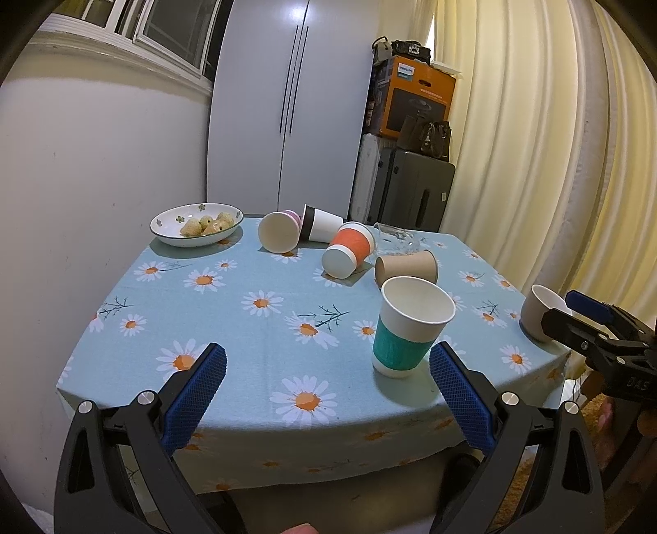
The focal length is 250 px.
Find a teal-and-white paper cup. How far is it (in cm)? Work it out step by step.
Position in the image: (425, 303)
Edge pixels: (372, 362), (431, 282)
Apparent size = √((431 − 372)² + (362 − 282)²) = 99 px
Physical size ≈ 10.4 cm
Distance from the camera = focal length × physical size ÷ apparent size = 250 × 10.4 ÷ 99 = 26.3 cm
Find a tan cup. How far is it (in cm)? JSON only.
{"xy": [421, 264], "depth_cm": 37.2}
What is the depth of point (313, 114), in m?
1.38
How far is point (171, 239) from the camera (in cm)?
37.9
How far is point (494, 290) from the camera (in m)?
0.45
